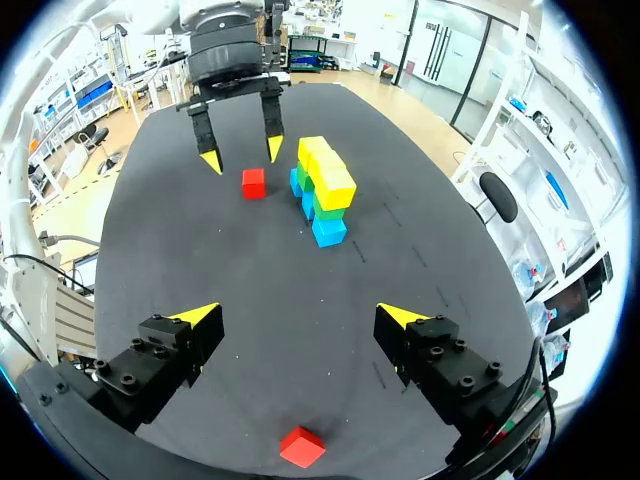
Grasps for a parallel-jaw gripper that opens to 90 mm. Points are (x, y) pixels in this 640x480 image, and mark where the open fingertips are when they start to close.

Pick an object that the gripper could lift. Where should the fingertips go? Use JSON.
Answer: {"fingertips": [[237, 188], [272, 186]]}

